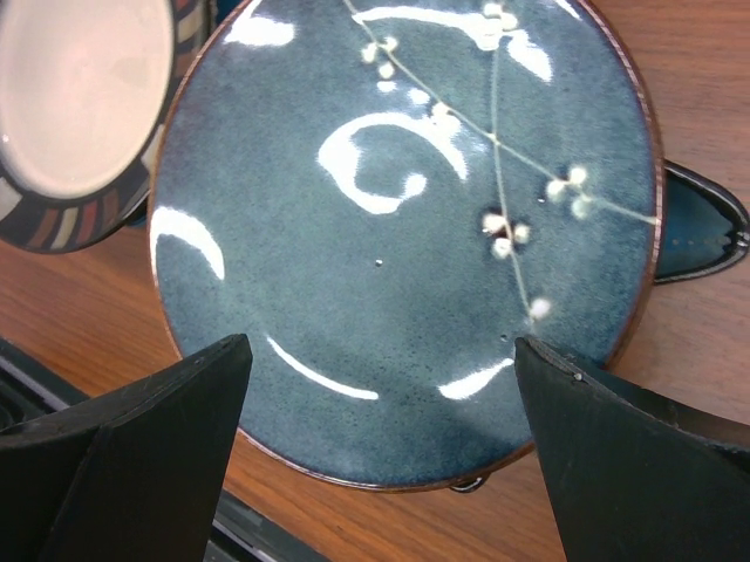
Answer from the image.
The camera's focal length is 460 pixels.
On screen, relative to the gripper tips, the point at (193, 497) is lower.
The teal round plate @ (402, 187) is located 2.7 in from the end effector's fingertips.
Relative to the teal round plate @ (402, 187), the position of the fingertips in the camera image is lower.
